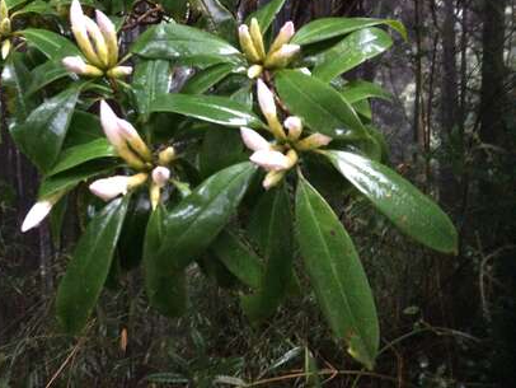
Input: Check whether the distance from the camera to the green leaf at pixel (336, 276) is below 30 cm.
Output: No.
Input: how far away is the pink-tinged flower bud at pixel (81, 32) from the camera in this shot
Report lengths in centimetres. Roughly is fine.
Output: 52 cm.
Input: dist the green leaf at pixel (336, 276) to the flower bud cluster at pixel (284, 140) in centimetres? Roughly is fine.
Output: 8 cm.
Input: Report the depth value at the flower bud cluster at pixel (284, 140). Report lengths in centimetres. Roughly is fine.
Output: 48 cm.
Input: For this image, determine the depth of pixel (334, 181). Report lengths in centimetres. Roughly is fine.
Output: 51 cm.
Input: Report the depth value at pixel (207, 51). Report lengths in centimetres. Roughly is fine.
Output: 53 cm.
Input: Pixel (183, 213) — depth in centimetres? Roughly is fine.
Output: 47 cm.
